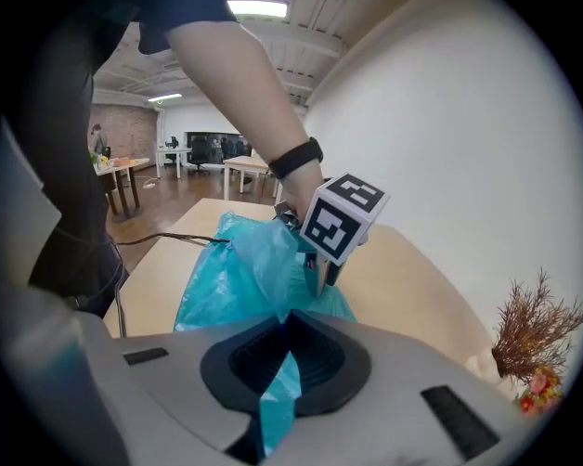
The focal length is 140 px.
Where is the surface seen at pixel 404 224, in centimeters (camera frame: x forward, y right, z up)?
(67.6, 65.0, 5.4)

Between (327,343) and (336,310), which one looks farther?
(336,310)

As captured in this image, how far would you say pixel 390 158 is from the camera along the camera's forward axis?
0.78m

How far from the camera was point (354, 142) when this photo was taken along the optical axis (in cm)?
120.3

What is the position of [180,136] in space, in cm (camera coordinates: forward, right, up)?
(341.4, -369.6, 323.2)

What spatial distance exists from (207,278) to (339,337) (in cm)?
23.0

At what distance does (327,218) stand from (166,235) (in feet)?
1.30

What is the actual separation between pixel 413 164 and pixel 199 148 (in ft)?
15.84

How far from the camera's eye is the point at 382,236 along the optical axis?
57.6 cm

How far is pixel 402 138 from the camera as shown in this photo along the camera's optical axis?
662 mm

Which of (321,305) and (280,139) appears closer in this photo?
(280,139)

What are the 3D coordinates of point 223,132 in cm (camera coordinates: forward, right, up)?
(370.9, -220.1, 326.6)

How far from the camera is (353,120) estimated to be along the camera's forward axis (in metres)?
1.20

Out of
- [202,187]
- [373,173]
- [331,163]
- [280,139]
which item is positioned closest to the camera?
[280,139]

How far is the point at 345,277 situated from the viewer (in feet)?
1.03

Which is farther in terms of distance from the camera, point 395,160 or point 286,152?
point 395,160

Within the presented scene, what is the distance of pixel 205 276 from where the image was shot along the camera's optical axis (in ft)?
0.71

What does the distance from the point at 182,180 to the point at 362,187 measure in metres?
4.31

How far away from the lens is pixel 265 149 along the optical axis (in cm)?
16.8

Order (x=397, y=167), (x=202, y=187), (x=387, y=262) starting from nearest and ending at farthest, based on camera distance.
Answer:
(x=387, y=262)
(x=397, y=167)
(x=202, y=187)

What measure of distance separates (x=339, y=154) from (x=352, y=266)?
1581 millimetres

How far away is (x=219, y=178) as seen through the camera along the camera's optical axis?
3.55 meters

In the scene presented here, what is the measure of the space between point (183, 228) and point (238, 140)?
16.025 feet
